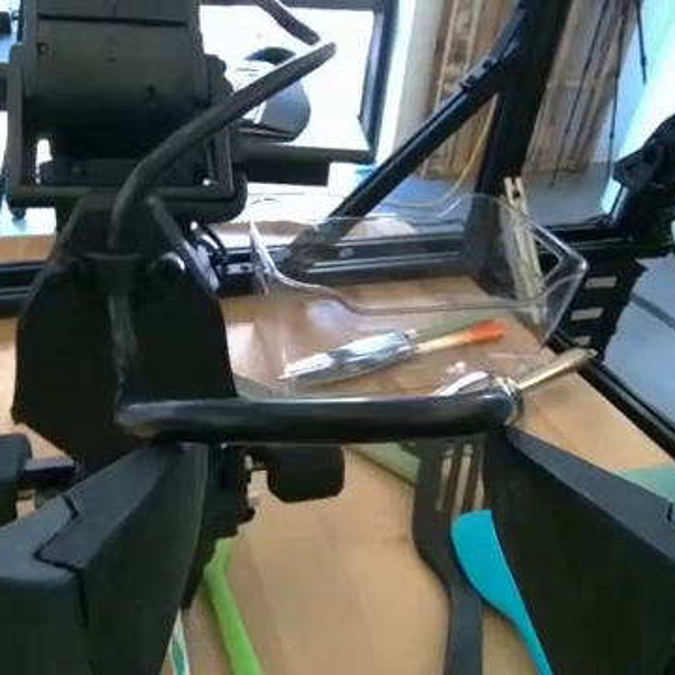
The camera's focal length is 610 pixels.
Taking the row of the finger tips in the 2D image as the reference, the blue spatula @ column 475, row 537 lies below it.
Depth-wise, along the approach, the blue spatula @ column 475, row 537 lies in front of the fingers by 20.5 cm.
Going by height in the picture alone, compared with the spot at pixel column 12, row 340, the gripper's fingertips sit lower.
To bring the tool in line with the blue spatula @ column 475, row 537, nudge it right.
